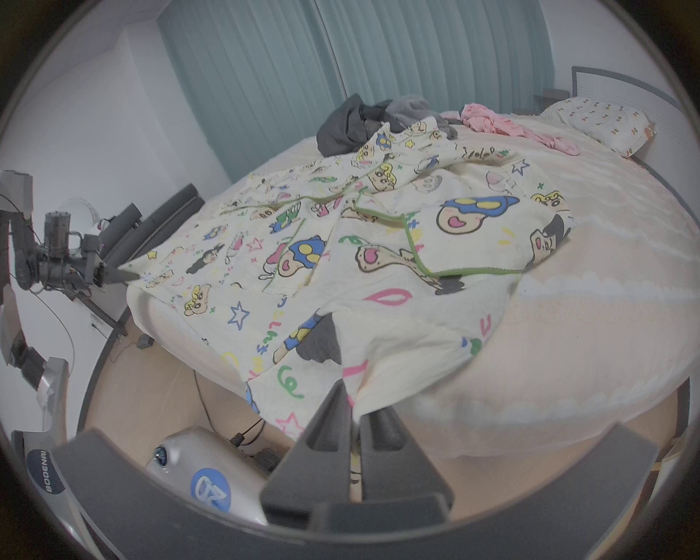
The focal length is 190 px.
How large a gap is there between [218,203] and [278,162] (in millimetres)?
330

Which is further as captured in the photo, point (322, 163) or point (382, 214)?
point (322, 163)

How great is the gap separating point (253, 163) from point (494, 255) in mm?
2428

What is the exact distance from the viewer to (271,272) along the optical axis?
15.7cm

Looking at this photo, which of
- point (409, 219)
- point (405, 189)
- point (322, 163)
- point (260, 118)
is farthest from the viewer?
point (260, 118)

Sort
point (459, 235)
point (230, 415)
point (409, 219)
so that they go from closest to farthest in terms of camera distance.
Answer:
point (459, 235) → point (409, 219) → point (230, 415)

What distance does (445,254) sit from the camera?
9.7 centimetres

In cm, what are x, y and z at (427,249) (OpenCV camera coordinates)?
(4.5, -1.8, 10.4)

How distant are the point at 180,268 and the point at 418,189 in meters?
0.367

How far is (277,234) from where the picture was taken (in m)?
0.196

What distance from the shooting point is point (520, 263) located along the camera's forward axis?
0.274 ft

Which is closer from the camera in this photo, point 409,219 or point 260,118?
point 409,219

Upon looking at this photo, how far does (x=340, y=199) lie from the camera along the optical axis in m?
0.204

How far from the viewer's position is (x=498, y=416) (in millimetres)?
67

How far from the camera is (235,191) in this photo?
0.551 m

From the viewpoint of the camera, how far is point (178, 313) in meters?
0.179

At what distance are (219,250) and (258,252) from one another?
0.096 metres

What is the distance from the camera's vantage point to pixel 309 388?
0.094 metres

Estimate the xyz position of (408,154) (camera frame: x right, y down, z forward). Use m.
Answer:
(0.102, -0.216, 0.277)

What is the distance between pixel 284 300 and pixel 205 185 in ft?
8.206

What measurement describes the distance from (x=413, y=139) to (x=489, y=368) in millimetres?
423

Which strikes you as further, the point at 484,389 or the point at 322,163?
the point at 322,163

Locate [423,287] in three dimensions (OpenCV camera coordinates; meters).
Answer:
(0.038, 0.003, 0.092)
